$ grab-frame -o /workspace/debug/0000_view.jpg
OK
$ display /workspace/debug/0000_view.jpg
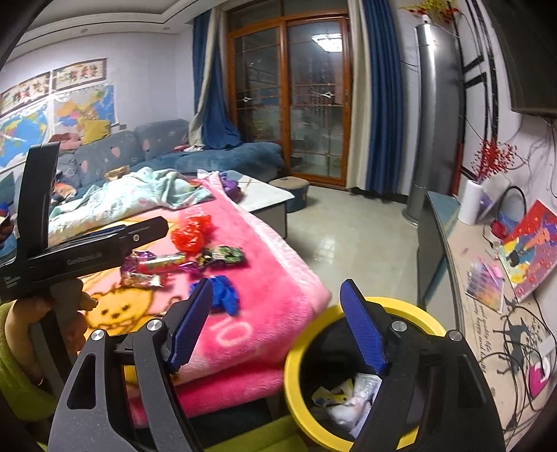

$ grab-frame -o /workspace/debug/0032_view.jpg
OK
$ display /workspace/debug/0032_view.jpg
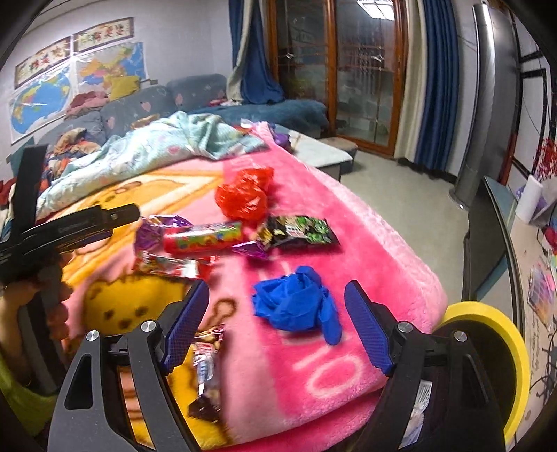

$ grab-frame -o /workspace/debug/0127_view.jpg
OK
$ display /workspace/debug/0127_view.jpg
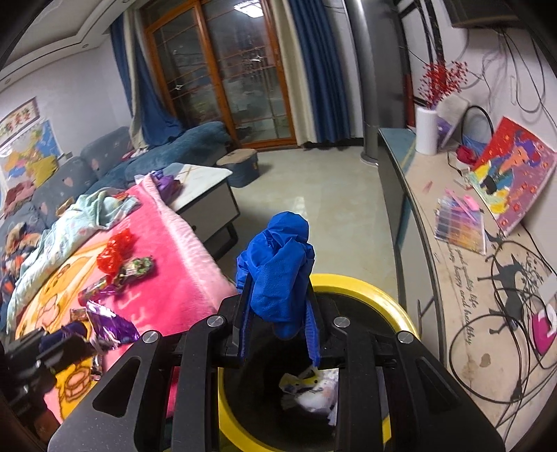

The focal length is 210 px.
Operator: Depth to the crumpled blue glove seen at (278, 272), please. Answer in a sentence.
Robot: The crumpled blue glove seen at (278, 272) lies at roughly 0.3 ft from the camera.
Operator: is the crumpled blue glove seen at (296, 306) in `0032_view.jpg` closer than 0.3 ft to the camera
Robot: no
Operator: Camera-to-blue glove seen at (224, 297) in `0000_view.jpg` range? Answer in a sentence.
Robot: The range from the camera to the blue glove seen at (224, 297) in `0000_view.jpg` is 0.9 ft.
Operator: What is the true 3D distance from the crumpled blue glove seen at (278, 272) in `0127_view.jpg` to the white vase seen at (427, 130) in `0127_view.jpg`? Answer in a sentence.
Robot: The white vase seen at (427, 130) in `0127_view.jpg` lies at a distance from the crumpled blue glove seen at (278, 272) in `0127_view.jpg` of about 3.0 ft.
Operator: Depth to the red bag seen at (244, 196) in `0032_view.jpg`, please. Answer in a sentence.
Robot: Relative to the camera, the red bag seen at (244, 196) in `0032_view.jpg` sits at a depth of 0.8 ft.
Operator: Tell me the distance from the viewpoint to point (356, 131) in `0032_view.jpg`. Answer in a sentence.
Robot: The distance from the camera to point (356, 131) in `0032_view.jpg` is 7.2 ft.
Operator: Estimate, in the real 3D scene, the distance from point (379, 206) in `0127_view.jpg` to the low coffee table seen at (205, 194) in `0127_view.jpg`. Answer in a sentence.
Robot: The distance separating point (379, 206) in `0127_view.jpg` and the low coffee table seen at (205, 194) in `0127_view.jpg` is roughly 3.2 ft.
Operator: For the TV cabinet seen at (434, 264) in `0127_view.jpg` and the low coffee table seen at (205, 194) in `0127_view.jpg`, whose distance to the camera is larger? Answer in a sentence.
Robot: When the TV cabinet seen at (434, 264) in `0127_view.jpg` and the low coffee table seen at (205, 194) in `0127_view.jpg` are compared by camera distance, the farther is the low coffee table.
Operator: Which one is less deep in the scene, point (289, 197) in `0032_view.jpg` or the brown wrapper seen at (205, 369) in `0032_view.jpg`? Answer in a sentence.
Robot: Of point (289, 197) in `0032_view.jpg` and the brown wrapper seen at (205, 369) in `0032_view.jpg`, nearest the camera position is the brown wrapper seen at (205, 369) in `0032_view.jpg`.
